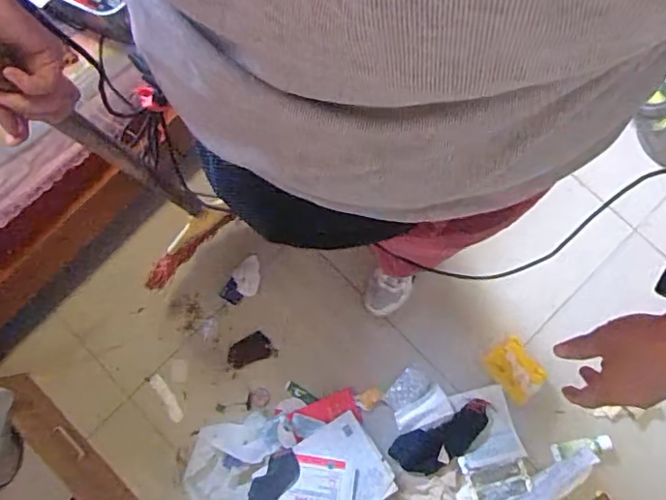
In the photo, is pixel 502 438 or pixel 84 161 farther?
pixel 502 438

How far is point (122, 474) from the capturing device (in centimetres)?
134.7

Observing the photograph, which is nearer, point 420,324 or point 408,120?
point 408,120

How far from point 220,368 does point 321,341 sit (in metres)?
0.27

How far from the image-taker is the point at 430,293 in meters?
1.39

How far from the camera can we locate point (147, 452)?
1.35 m

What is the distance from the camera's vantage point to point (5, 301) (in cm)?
126.1

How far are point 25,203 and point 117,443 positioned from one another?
62.9cm

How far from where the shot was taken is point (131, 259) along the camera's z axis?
4.730 feet

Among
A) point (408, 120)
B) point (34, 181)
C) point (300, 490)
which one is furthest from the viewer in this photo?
point (300, 490)

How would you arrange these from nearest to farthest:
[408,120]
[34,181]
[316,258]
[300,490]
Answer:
[408,120] → [34,181] → [300,490] → [316,258]

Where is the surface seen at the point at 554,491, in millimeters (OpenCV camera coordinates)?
(506, 552, 1265)

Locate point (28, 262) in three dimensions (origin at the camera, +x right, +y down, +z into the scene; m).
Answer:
(-0.670, 0.027, 1.218)

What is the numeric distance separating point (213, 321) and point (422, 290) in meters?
0.54

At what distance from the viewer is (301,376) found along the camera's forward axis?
4.543 ft

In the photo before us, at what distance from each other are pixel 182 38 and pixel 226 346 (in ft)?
4.00

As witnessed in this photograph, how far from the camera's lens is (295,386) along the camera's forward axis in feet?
4.52

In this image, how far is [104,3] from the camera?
957 millimetres

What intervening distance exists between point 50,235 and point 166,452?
0.58 meters

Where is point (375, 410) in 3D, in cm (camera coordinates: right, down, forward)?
(10.2, 38.9, 134.5)

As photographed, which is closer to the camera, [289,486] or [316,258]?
[289,486]

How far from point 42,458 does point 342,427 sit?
2.340 ft

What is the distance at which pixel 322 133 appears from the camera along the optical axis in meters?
0.28
